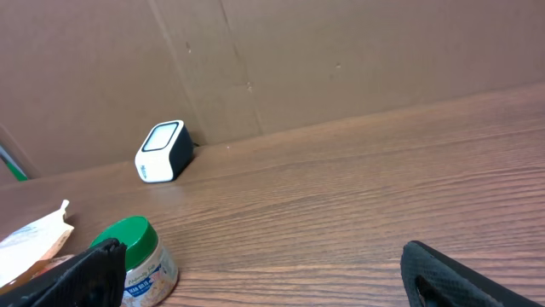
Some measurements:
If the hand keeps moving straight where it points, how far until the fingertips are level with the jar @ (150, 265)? 14.1 centimetres.
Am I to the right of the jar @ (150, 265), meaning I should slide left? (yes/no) Yes.
